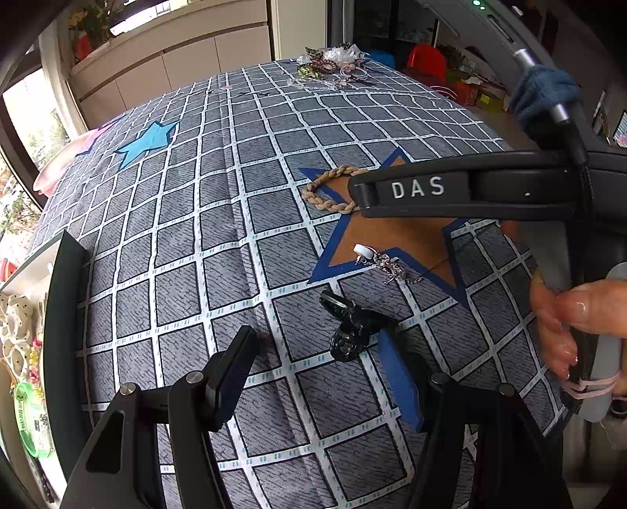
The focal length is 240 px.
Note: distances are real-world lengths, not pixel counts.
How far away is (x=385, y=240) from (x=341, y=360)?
8.2cm

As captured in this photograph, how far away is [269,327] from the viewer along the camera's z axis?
12.6 centimetres

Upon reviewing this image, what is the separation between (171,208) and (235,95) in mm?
257

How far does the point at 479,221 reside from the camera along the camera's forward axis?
16.5 cm

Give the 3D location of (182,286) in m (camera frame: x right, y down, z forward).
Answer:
(-0.086, 0.012, 0.138)

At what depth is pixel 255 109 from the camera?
0.258 meters

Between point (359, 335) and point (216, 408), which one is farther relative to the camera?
point (359, 335)

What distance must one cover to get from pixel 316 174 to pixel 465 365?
0.175 m

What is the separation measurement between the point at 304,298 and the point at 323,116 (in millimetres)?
222

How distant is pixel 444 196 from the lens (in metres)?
0.067

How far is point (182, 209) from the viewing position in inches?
6.79

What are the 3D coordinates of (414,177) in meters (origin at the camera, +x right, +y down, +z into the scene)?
(0.034, -0.031, 0.074)

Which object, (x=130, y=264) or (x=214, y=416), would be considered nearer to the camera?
(x=214, y=416)

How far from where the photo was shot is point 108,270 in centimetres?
14.5

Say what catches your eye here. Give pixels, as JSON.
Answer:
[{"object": "green bangle", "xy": [29, 423]}, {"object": "white dotted scrunchie", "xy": [16, 313]}]

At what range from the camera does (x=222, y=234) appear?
0.514ft

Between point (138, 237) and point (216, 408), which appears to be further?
point (138, 237)

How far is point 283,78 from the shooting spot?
330 millimetres
